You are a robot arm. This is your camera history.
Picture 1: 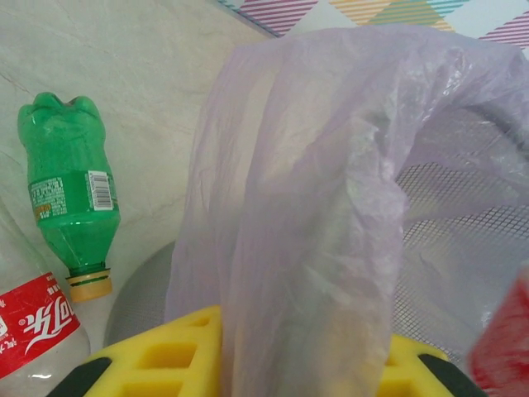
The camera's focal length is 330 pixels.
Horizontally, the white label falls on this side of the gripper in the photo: left
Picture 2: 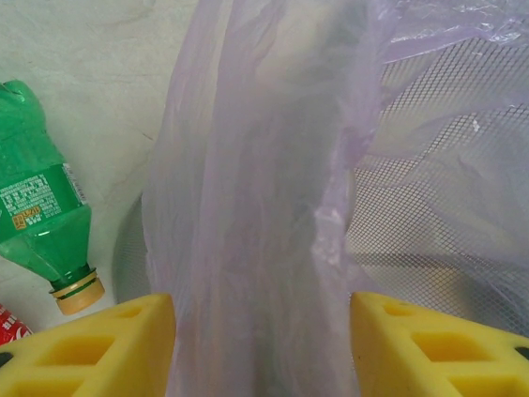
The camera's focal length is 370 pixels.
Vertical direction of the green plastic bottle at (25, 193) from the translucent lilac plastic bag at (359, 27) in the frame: down
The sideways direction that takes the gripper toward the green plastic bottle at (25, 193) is left.
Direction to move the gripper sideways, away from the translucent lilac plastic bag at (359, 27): left.
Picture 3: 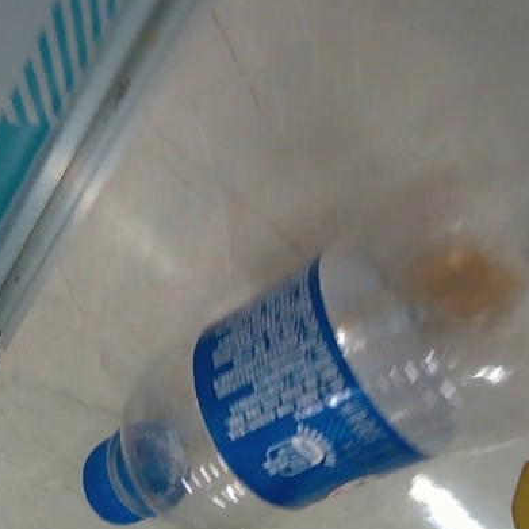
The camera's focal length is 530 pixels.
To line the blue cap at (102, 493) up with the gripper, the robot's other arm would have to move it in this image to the right.
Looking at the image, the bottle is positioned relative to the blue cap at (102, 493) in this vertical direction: up.
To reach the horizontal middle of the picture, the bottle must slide left.
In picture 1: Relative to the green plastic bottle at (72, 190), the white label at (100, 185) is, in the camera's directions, 15 mm right, 4 mm up and 13 mm forward.
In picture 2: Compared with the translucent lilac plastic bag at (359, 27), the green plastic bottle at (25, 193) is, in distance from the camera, farther.
